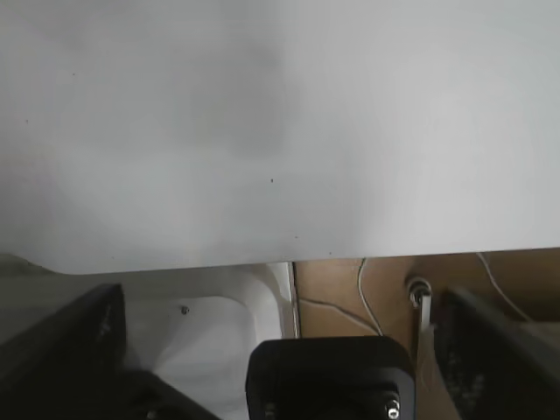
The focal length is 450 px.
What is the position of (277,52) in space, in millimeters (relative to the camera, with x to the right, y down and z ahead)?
(-4, -81, 245)

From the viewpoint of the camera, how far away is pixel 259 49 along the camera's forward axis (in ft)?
0.804

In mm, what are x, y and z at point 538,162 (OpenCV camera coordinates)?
(147, -24, 264)

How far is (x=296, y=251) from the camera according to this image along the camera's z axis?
295 millimetres

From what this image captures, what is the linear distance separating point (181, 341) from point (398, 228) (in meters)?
0.337

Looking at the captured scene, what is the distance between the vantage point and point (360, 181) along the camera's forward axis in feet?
0.896

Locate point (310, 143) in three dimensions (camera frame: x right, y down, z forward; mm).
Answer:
(15, -35, 265)

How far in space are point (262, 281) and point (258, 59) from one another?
29.4 cm

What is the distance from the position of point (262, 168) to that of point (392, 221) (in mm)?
88

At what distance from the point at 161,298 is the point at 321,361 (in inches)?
11.37

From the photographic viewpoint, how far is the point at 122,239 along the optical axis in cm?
29.6

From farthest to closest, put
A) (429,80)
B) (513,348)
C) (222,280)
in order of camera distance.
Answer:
(222,280) → (429,80) → (513,348)

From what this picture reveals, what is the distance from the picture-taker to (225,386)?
0.544 meters

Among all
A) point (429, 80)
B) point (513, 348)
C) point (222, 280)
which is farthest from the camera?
point (222, 280)

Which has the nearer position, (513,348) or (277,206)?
(513,348)

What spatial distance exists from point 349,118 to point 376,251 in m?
0.089

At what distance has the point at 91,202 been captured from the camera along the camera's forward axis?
0.940ft

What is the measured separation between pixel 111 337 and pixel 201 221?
17.8 cm

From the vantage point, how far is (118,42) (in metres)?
0.246

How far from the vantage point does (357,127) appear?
0.854 feet

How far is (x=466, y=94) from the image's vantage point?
0.251 metres

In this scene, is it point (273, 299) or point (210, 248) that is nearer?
point (210, 248)
